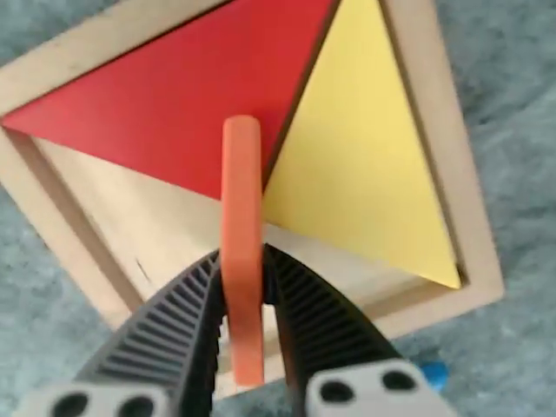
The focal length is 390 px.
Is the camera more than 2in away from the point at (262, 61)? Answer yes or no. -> yes
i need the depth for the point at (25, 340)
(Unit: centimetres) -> It's 14.4cm away.
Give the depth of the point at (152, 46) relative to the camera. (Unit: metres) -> It's about 0.097m away.
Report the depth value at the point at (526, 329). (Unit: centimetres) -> The camera is 14.2cm from the point at (526, 329).
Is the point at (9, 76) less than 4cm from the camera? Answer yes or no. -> no
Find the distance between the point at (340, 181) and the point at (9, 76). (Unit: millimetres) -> About 91mm apart.
